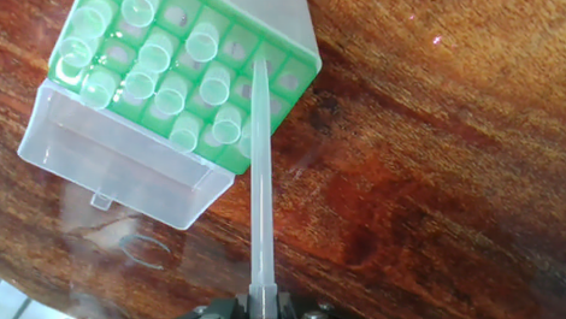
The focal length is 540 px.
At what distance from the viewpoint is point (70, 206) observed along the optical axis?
50.3cm

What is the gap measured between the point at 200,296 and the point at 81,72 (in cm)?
34.9

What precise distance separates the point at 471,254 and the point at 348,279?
123 mm

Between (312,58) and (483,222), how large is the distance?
33.3 centimetres

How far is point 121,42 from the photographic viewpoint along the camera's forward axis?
0.274m

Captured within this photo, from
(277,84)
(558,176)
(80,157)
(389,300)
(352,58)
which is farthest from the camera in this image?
(389,300)

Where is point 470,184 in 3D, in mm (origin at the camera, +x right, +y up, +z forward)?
(168, -23, 494)

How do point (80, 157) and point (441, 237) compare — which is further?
point (441, 237)

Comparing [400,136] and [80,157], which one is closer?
[80,157]

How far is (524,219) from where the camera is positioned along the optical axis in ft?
1.697

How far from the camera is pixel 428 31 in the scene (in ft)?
1.358

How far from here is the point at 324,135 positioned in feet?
1.521

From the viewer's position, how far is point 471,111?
17.80 inches

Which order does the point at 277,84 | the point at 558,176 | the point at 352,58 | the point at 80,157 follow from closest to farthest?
the point at 277,84
the point at 80,157
the point at 352,58
the point at 558,176

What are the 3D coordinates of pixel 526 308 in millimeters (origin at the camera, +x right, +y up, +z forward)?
(258, -158, 586)

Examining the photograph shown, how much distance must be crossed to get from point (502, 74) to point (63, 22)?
0.341 meters

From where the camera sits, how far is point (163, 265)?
0.547 metres

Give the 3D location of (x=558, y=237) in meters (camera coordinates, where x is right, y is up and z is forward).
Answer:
(0.263, -0.075, 0.530)

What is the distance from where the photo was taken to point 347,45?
419 millimetres

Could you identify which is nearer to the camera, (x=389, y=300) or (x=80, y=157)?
(x=80, y=157)

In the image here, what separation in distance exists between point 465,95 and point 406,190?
10.2 cm

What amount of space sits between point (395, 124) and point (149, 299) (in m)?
0.315

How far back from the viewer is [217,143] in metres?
0.305
